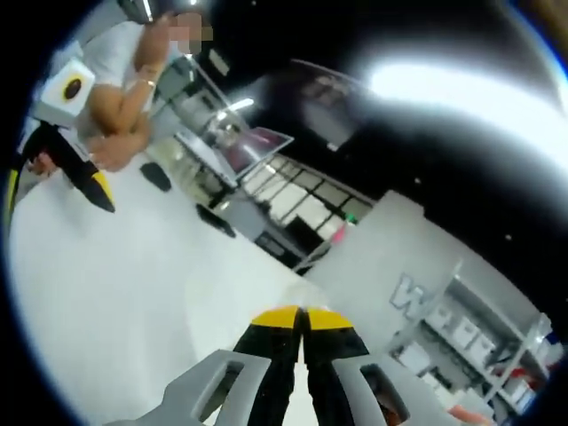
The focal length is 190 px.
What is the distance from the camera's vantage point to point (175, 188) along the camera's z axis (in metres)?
0.502

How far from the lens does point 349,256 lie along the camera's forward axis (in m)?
2.857

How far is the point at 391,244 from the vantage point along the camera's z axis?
2.608m

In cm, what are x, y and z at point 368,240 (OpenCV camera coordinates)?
(118.3, 35.6, 284.5)

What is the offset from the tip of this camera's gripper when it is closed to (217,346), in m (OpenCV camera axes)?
(-0.119, 0.123, 0.073)

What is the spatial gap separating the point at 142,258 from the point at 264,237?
2187mm

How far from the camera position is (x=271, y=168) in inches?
223.08

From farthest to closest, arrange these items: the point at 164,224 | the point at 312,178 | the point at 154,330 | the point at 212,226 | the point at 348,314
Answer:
the point at 312,178, the point at 348,314, the point at 212,226, the point at 164,224, the point at 154,330

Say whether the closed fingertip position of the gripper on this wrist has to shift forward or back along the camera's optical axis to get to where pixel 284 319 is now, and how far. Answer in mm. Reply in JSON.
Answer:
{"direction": "back", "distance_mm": 35}

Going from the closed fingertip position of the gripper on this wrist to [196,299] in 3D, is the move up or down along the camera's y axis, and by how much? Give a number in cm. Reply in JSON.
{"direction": "down", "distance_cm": 7.4}

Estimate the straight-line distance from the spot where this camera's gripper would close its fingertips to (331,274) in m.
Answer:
2.866

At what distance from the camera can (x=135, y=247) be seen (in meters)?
0.202

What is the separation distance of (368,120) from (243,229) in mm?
2031

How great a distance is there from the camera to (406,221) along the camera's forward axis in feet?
8.831

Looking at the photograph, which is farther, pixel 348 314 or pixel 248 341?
pixel 348 314

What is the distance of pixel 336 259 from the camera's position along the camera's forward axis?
2.937m

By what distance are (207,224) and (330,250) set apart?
272.8 cm

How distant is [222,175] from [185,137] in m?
0.179

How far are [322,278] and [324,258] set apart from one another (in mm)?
340

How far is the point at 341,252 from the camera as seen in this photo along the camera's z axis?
296.7 centimetres

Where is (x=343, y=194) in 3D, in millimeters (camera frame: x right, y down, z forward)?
(1099, -552, 4193)

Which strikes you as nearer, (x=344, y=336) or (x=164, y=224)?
(x=344, y=336)

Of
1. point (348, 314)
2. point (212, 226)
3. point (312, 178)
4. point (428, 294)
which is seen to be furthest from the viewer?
point (312, 178)

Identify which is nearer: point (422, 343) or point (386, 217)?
point (422, 343)

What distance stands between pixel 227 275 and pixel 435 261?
2771 mm

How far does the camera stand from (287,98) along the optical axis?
654 mm

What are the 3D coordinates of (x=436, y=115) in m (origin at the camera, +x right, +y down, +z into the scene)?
(1.657, -1.212, 1.484)
